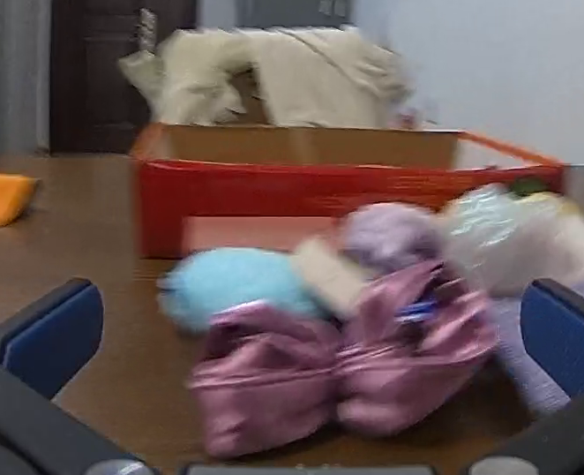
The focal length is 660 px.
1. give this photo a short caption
shiny pink bow and soft items by a red box
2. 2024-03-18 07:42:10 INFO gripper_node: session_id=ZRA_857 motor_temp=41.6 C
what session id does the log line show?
ZRA_857
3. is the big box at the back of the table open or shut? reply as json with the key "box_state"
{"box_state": "open"}
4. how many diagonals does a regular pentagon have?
five
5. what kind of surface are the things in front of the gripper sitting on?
a brown tabletop
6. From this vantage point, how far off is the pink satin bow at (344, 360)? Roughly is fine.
26 centimetres
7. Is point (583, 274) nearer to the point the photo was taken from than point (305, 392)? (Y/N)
N
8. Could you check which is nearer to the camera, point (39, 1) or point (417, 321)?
Point (417, 321)
